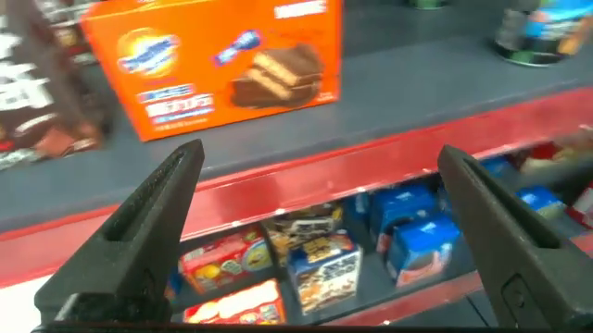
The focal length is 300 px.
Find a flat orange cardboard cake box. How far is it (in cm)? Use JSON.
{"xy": [217, 64], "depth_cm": 23.4}
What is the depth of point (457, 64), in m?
0.329
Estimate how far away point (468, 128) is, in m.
0.266
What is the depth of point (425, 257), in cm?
53.2
